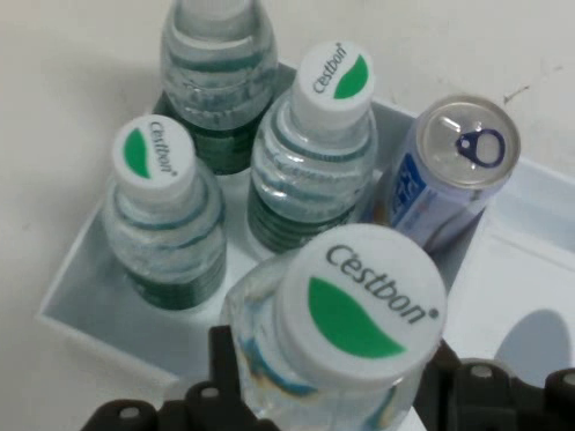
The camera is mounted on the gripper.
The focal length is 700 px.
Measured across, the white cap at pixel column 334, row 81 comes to 3 cm.
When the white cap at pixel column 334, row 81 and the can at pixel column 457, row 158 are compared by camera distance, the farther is the can.
